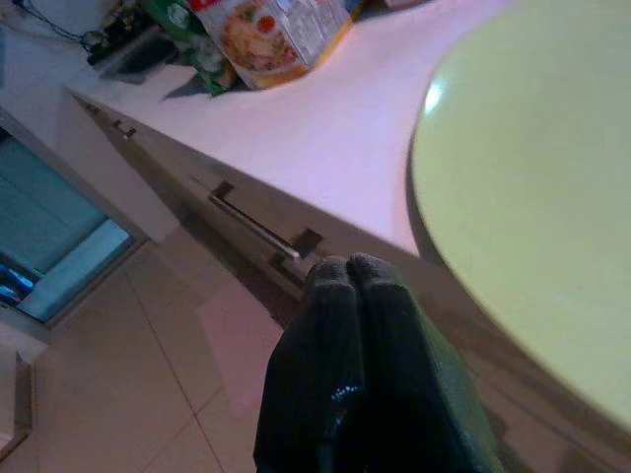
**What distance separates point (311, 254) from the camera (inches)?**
12.8

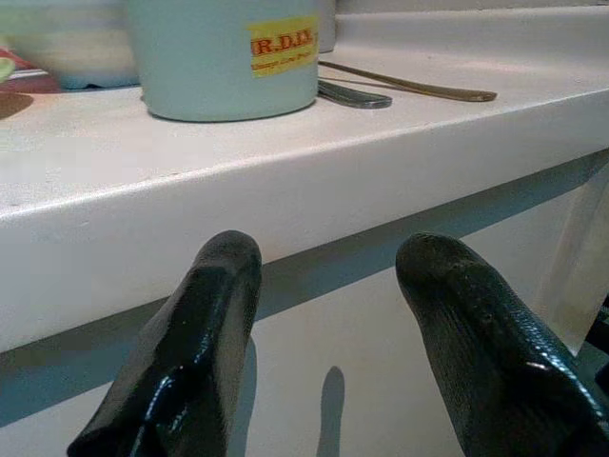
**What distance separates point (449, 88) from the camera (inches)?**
7.8

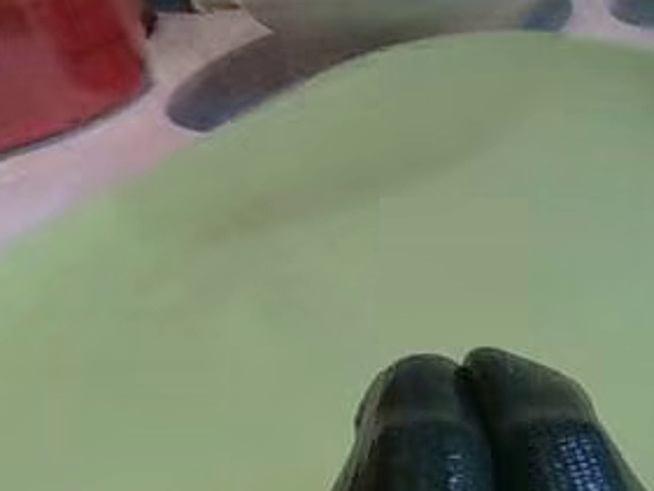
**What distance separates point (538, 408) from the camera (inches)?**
3.2

